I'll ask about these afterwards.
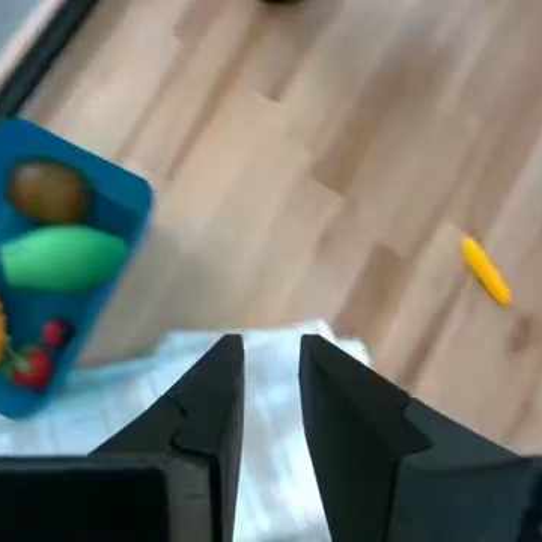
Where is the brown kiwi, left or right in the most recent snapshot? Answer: Left
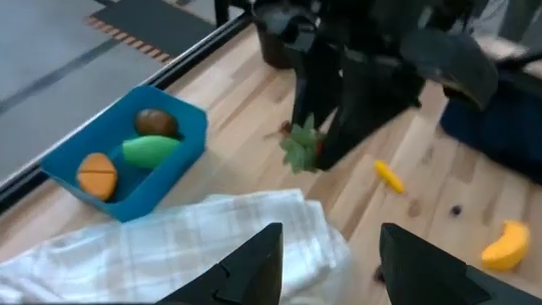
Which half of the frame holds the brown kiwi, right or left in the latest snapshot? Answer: Left
